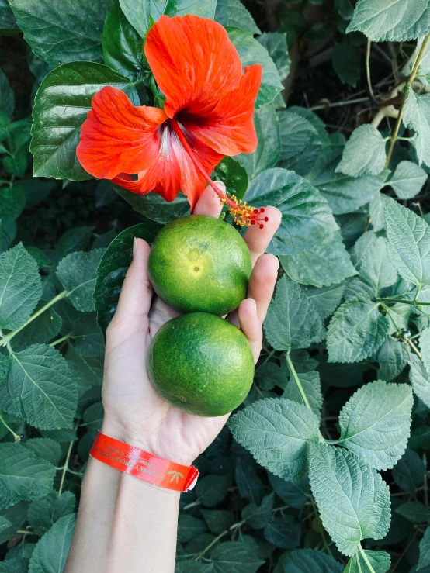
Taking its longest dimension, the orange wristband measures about 6.9cm.
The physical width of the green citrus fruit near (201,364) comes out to 6.2cm.
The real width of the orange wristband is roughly 1.7cm.
